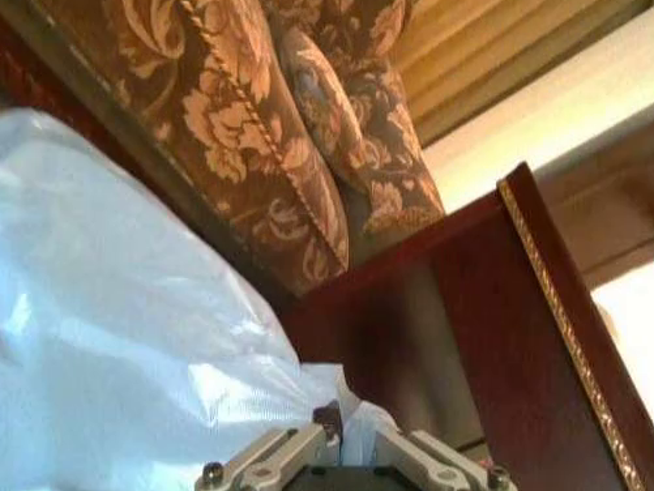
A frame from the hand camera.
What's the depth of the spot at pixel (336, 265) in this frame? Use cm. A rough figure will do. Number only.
118

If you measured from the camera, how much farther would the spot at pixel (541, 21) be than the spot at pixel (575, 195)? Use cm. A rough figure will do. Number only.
52

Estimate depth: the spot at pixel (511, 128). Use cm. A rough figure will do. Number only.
255

